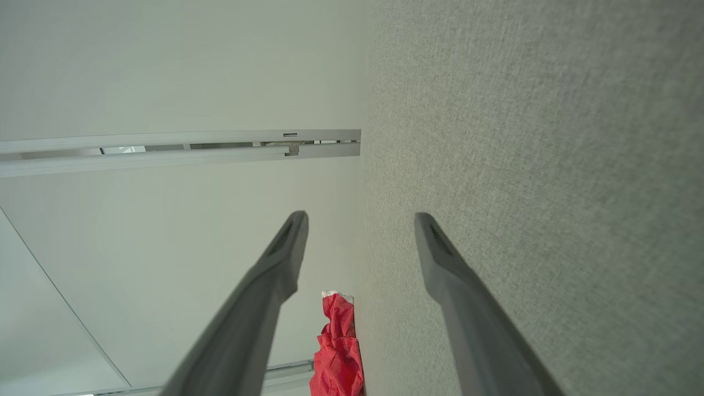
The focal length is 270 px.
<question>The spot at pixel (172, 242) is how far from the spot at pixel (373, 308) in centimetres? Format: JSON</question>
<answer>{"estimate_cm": 67.6}</answer>
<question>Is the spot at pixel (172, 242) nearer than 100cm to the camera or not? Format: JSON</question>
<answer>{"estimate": true}</answer>
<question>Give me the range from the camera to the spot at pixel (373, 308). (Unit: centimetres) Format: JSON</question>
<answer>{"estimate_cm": 38.9}</answer>
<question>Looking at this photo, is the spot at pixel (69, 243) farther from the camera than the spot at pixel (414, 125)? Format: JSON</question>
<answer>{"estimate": true}</answer>
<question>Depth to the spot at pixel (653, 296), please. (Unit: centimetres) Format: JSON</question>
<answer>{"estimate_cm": 7.9}</answer>
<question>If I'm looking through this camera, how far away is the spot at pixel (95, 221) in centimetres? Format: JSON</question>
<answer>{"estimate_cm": 70.9}</answer>
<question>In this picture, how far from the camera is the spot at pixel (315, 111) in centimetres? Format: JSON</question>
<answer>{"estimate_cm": 69.4}</answer>
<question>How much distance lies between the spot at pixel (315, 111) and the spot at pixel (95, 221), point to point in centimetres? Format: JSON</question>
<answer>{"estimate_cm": 66.5}</answer>
